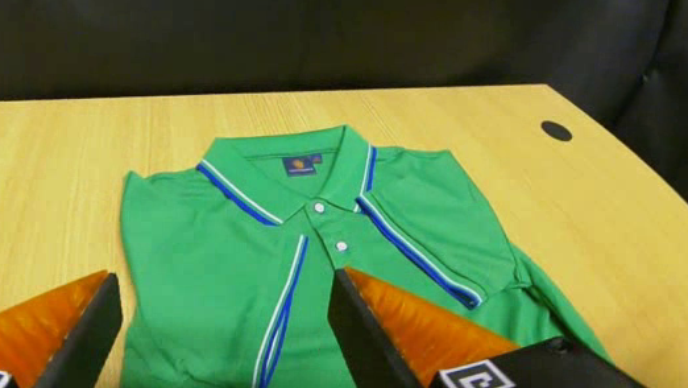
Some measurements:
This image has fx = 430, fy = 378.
Question: Find the depth of the green shirt seen at (302, 317). (in inches) Answer in a sentence.
Answer: From the lens, the green shirt seen at (302, 317) is about 10.2 inches away.

Question: The spot at pixel (418, 123) or the spot at pixel (103, 12), farther from camera? Answer in a sentence.
Answer: As for the spot at pixel (418, 123) and the spot at pixel (103, 12), the farther away is the spot at pixel (418, 123).

Question: I need the actual distance from the green shirt seen at (302, 317) to the spot at pixel (116, 66), not the on-screen one. (in inches) Answer in a sentence.
Answer: The estimated distance from the spot at pixel (116, 66) to the green shirt seen at (302, 317) is 13.9 inches.

Question: The spot at pixel (596, 139) nearer to the lens than the spot at pixel (406, 288)?
Answer: Nope

Question: Range to the spot at pixel (30, 98)? (in inches) Answer in a sentence.
Answer: From the viewpoint of this photo, the spot at pixel (30, 98) is 14.5 inches away.

